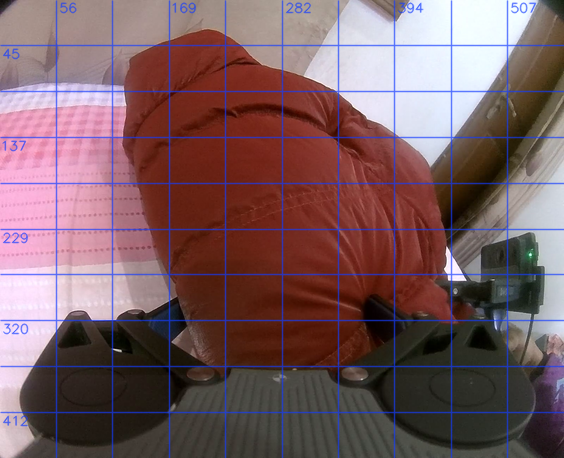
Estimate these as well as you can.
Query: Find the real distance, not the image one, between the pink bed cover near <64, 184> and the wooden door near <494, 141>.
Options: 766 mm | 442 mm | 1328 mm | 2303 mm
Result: 1328 mm
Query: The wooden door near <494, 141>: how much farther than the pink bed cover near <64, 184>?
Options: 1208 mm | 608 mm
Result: 608 mm
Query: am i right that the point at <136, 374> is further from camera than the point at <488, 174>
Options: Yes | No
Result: No
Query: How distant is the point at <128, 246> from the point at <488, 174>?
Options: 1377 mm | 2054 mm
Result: 1377 mm
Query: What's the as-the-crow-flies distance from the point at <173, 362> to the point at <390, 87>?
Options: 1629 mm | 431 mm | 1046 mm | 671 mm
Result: 671 mm
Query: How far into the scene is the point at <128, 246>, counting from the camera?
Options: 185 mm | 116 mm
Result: 185 mm
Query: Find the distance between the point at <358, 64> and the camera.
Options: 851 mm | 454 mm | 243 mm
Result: 454 mm
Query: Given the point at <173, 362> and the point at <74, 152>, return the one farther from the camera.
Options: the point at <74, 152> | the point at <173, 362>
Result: the point at <74, 152>
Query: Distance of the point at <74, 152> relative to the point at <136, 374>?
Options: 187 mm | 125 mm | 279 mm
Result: 279 mm
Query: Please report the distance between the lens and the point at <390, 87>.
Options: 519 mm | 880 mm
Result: 519 mm
